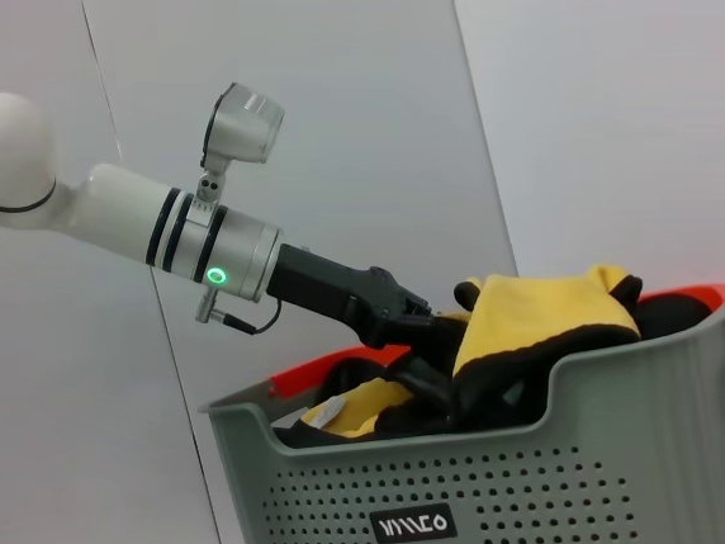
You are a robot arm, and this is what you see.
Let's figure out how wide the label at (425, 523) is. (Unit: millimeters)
22 millimeters
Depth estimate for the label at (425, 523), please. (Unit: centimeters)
48.1 centimeters
